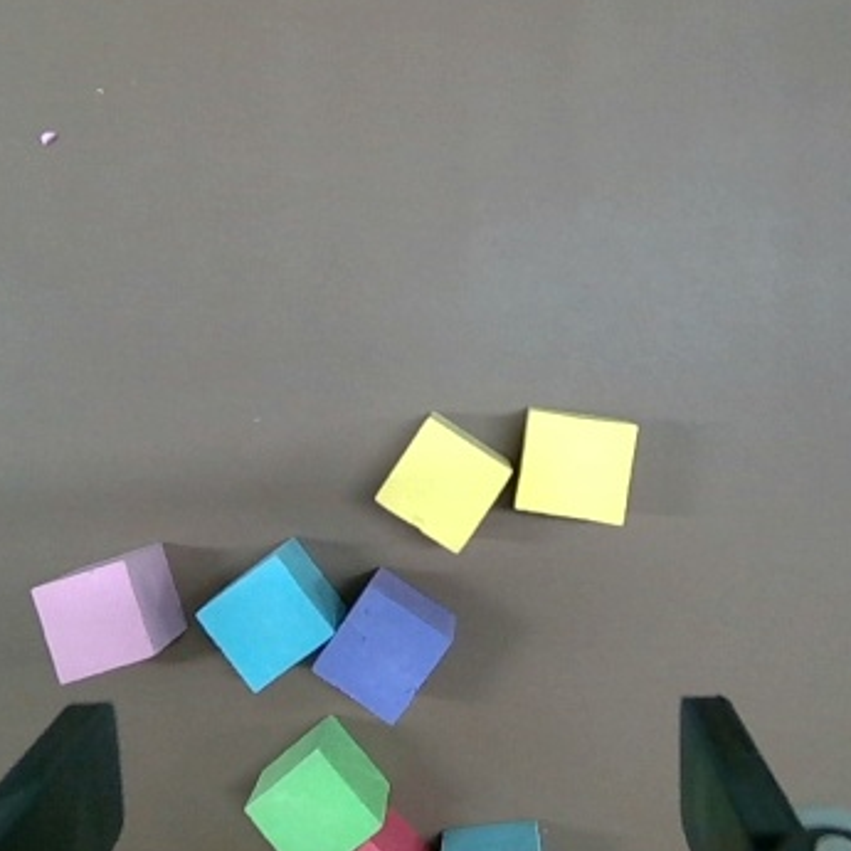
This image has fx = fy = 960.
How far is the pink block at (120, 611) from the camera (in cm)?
55.7
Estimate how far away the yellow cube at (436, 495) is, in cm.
55.9
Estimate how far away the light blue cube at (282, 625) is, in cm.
56.1
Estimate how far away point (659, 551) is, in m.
0.61
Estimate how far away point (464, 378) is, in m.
0.62
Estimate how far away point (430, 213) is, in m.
0.62
